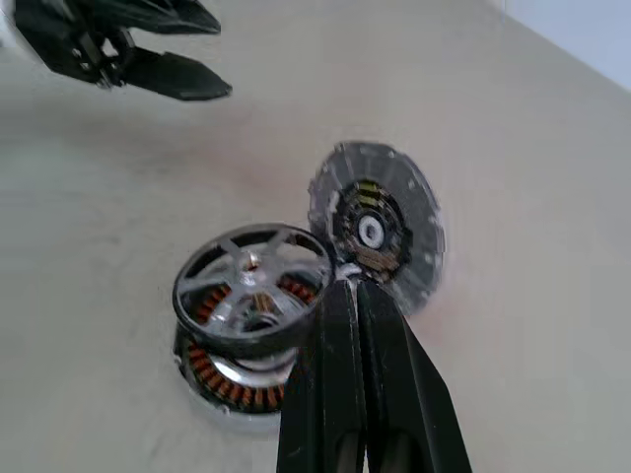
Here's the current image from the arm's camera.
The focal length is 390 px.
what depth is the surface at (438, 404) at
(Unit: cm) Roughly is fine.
6 centimetres
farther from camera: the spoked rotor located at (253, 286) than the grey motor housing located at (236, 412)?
Yes
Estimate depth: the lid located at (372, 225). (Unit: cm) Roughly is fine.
19 centimetres
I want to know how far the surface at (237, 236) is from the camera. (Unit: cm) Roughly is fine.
22 centimetres
